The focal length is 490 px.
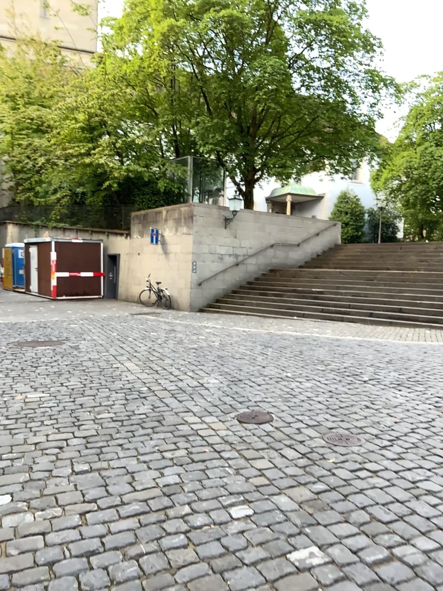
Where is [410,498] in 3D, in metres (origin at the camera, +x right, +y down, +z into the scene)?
(1.03, 1.12, 2.70)

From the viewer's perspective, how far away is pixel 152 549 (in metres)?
2.20

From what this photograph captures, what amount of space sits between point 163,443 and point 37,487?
0.96 m

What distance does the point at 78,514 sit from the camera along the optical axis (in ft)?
8.20

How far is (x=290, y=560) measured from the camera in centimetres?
212

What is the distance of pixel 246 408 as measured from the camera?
4.42m

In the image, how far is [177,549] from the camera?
2.20 meters

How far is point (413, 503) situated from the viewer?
264 centimetres

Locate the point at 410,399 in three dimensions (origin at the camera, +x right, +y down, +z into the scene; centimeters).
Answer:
(179, 100, 470)

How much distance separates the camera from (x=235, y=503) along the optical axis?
2.62 meters

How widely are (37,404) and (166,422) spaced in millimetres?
1303

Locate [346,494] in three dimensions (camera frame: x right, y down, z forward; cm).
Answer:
(69, 111, 275)

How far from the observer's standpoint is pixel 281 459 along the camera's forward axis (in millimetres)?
3248

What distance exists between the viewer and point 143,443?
351cm
